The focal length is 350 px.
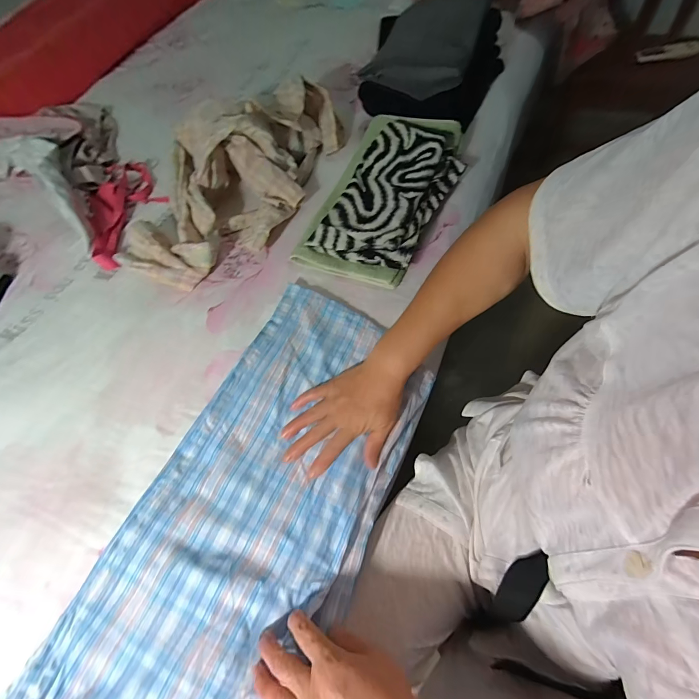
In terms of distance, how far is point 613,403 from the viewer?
0.224 m

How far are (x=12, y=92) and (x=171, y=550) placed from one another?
110.0 centimetres

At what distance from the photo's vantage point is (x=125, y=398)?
0.472 m

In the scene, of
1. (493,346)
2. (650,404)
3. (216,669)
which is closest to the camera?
(650,404)

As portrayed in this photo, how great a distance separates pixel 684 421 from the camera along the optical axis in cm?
18.2

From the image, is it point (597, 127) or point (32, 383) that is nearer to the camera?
point (32, 383)

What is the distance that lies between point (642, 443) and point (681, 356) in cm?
5.4

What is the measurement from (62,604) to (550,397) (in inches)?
20.23

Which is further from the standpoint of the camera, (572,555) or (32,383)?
(32,383)

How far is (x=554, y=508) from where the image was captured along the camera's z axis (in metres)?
0.258

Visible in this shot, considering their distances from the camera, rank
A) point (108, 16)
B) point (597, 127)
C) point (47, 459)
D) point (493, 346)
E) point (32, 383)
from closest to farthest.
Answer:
point (47, 459) < point (32, 383) < point (493, 346) < point (108, 16) < point (597, 127)

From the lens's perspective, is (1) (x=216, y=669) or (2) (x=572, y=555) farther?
(1) (x=216, y=669)

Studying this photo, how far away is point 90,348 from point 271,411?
0.303 m

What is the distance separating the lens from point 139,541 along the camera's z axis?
1.238ft

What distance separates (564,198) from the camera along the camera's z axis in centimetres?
27.4

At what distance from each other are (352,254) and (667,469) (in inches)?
16.73

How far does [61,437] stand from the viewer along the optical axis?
446 millimetres

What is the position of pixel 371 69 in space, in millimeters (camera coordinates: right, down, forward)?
(39, -495, 612)

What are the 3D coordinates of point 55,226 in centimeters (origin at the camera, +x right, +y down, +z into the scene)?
(-55.8, -23.3, 65.7)

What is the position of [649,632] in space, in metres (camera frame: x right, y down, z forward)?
(0.174, 0.164, 0.201)

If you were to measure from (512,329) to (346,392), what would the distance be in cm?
57.5

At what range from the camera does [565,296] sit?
0.290 m

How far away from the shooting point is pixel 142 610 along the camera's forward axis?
0.352 m
